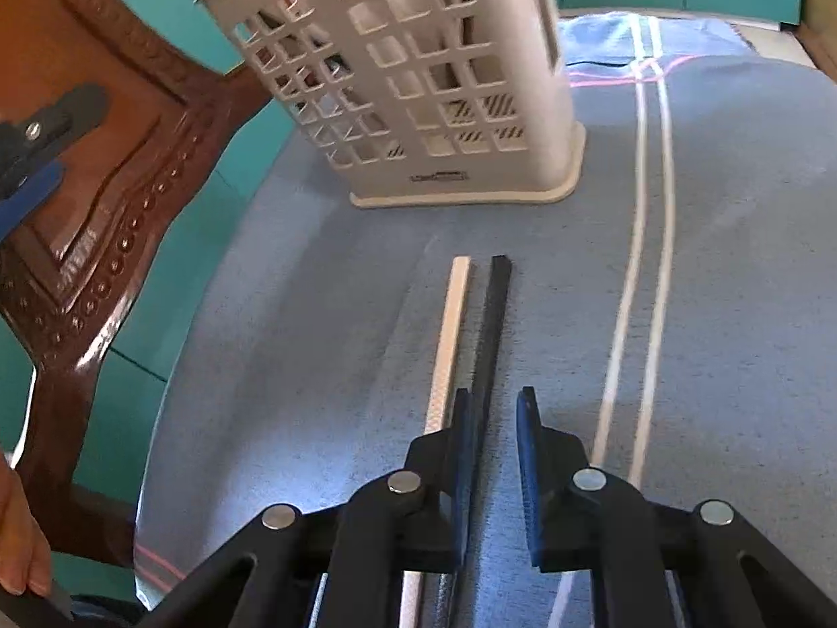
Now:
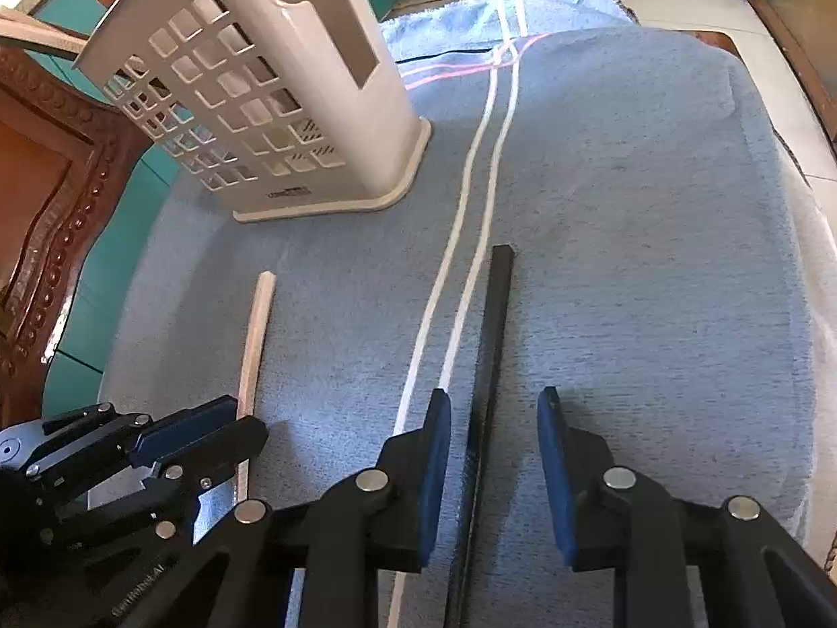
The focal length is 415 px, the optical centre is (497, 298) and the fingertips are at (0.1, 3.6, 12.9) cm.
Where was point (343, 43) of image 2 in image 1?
[544, 26]
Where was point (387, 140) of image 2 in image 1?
[562, 133]
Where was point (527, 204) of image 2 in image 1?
[706, 207]
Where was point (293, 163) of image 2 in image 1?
[463, 143]
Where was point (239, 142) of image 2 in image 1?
[402, 111]
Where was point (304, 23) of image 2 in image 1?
out of view
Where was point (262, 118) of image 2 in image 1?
[447, 87]
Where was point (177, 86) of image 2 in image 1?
[344, 36]
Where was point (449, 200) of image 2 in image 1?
[624, 199]
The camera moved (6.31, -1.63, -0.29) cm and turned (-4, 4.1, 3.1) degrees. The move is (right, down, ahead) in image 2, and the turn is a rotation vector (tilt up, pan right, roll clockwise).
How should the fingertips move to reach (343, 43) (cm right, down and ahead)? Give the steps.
In image 1: (544, 26)
Lens distortion: too large to triangulate
Estimated depth ≈ 14.1 cm
Right of the camera ≈ -6.5 cm
Down from the camera ≈ -10.7 cm
Offset = (right, down, depth) - fingertips = (-6.5, -10.7, 14.1) - (0.1, 3.6, 12.9) = (-6.6, -14.3, 1.2) cm
Would the fingertips close on that exact spot? no
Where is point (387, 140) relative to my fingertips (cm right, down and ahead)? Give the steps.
In image 1: (562, 133)
Lens distortion: too large to triangulate
Estimated depth ≈ 17.5 cm
Right of the camera ≈ -5.0 cm
Down from the camera ≈ -7.2 cm
Offset = (right, down, depth) - fingertips = (-5.0, -7.2, 17.5) - (0.1, 3.6, 12.9) = (-5.1, -10.8, 4.6) cm
Would the fingertips close on that exact spot? no
